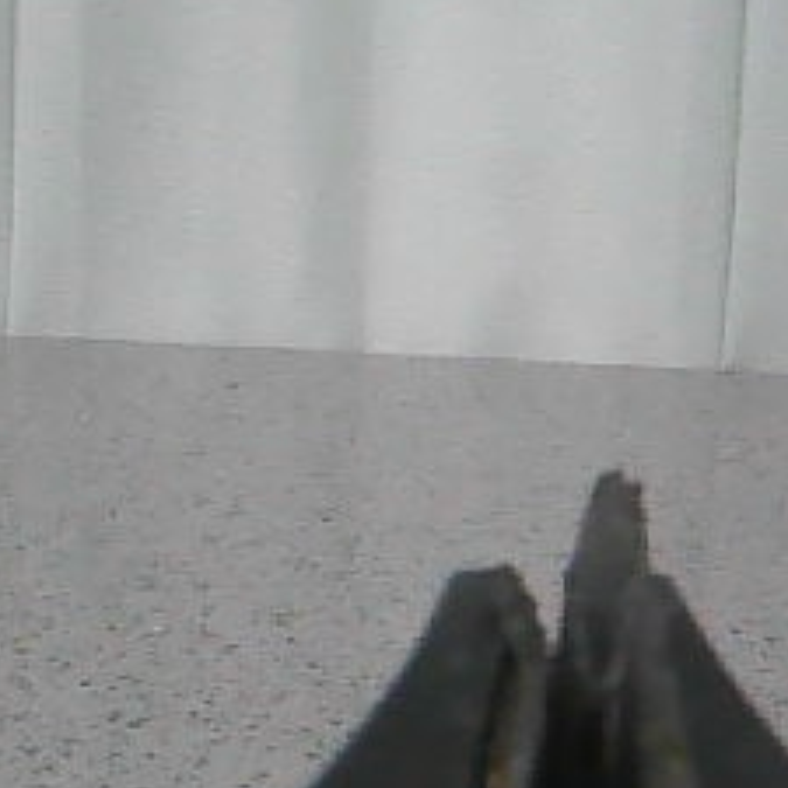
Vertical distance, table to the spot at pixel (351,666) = 0.0 cm
